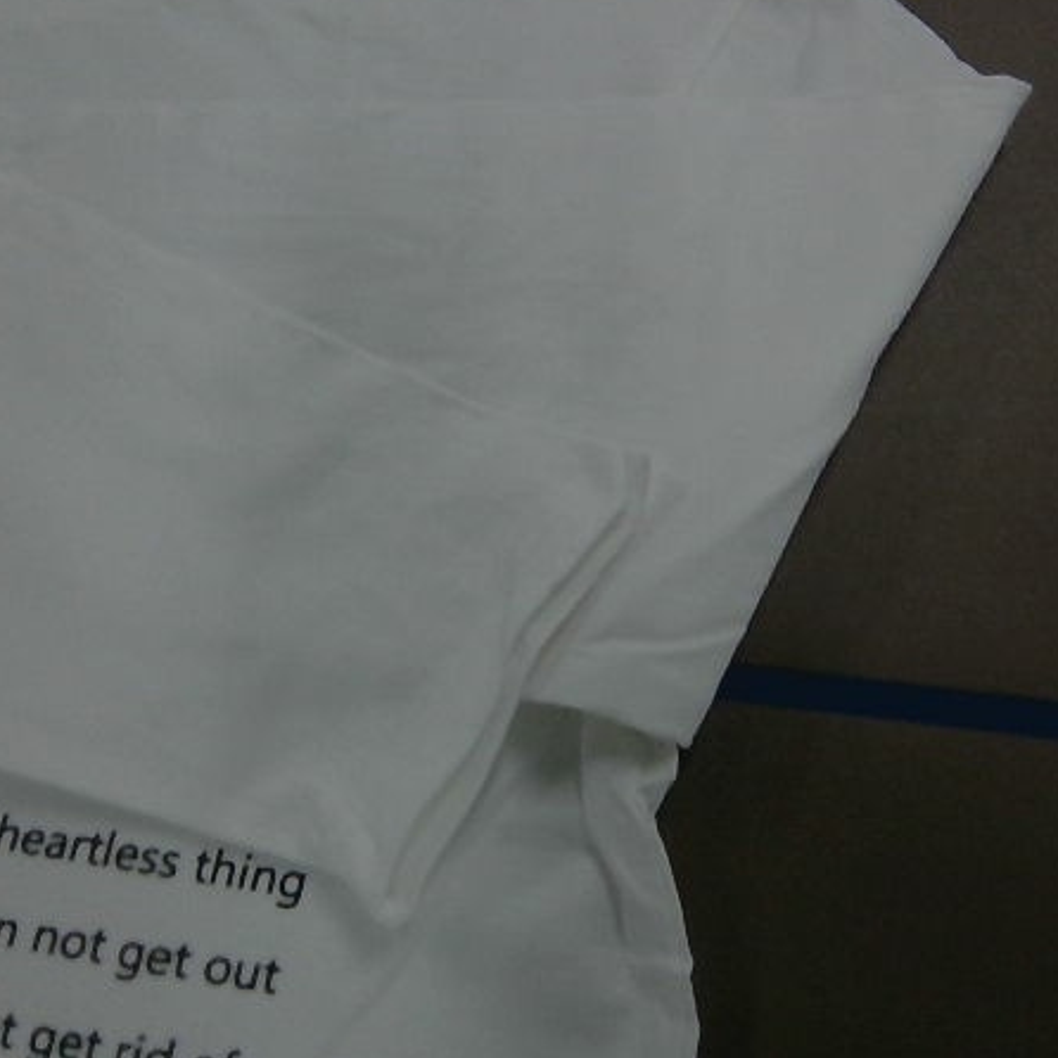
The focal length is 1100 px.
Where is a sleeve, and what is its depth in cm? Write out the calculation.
Pixel: (207, 572)
Edges: (45, 781), (255, 298)
Apparent size = √((255 − 45)² + (781 − 298)²) = 527 px
Real size ≈ 14.5 cm
Distance = focal length × real size / apparent size = 1100 × 14.5 / 527 = 30.3 cm
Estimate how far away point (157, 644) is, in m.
0.291
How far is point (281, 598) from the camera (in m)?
0.296
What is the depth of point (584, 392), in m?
0.311
